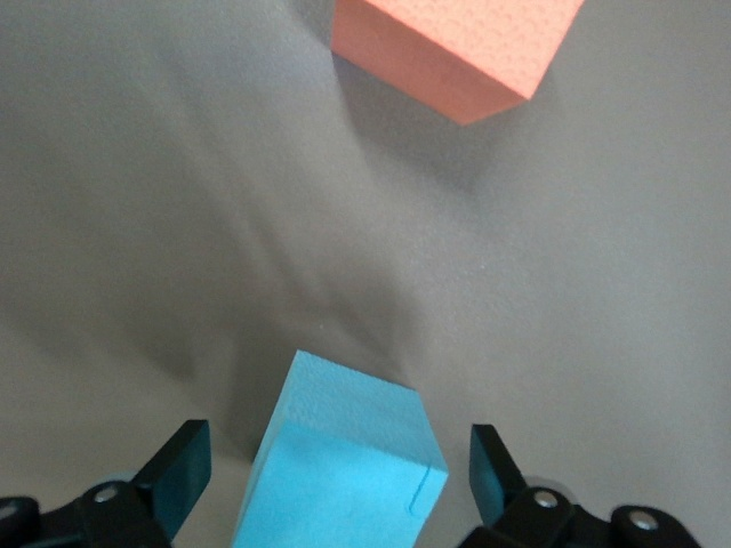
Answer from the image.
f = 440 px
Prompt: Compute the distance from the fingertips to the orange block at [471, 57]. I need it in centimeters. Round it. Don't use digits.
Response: thirteen centimetres

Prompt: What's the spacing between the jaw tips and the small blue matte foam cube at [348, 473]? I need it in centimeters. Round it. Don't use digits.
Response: three centimetres

